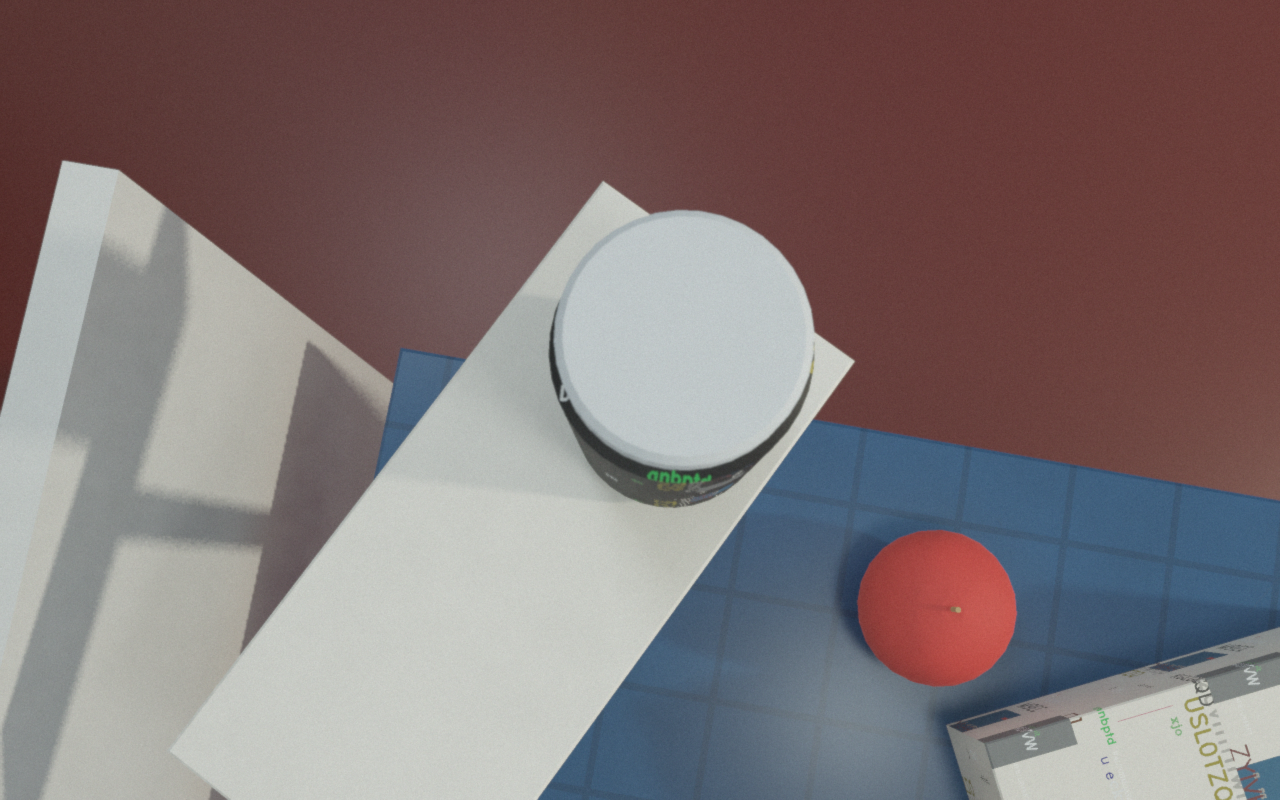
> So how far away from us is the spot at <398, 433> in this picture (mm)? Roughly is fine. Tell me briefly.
Depth: 677mm.
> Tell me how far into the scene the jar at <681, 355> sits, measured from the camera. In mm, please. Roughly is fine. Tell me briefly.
Roughly 292mm from the viewpoint.
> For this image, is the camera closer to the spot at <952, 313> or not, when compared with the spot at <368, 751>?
No
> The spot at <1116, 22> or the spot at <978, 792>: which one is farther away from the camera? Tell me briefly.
The farther one is the spot at <1116, 22>.
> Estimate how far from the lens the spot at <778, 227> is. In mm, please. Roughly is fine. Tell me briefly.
The spot at <778, 227> sits about 1377mm away.
